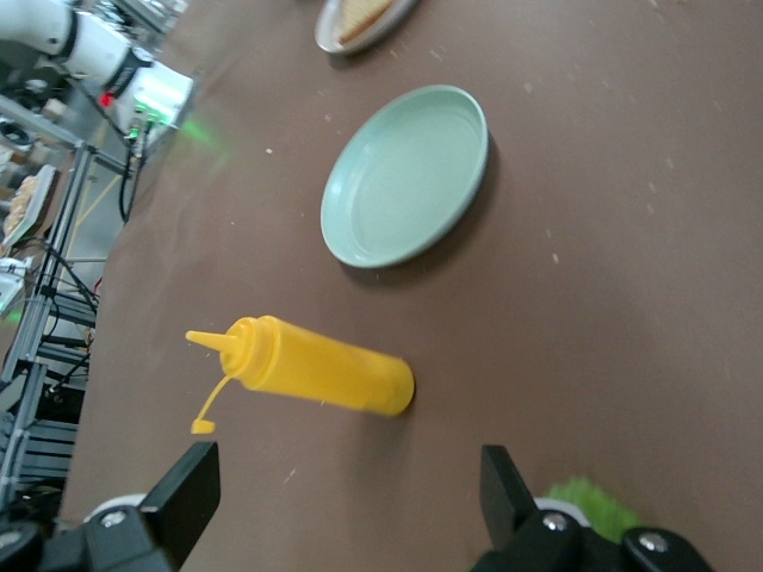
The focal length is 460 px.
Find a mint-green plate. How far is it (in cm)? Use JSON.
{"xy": [403, 179], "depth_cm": 47.1}
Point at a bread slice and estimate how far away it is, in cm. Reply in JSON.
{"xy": [355, 20], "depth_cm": 64.1}
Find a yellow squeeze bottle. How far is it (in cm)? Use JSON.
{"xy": [274, 356], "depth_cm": 25.7}
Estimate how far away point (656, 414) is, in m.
0.260
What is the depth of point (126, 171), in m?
1.124
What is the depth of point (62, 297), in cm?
151.1
